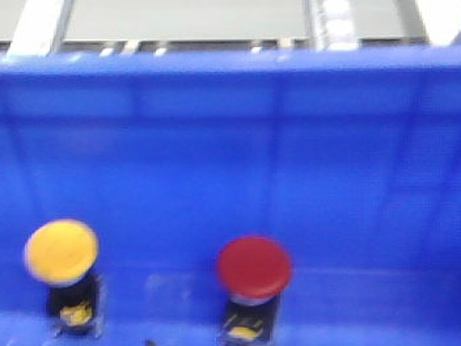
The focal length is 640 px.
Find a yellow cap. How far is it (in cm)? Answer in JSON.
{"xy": [62, 250], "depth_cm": 34.5}
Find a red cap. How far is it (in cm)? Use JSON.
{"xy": [253, 266], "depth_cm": 33.2}
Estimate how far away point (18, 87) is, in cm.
32.2
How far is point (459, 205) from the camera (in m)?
0.356
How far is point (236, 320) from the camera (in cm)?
35.5
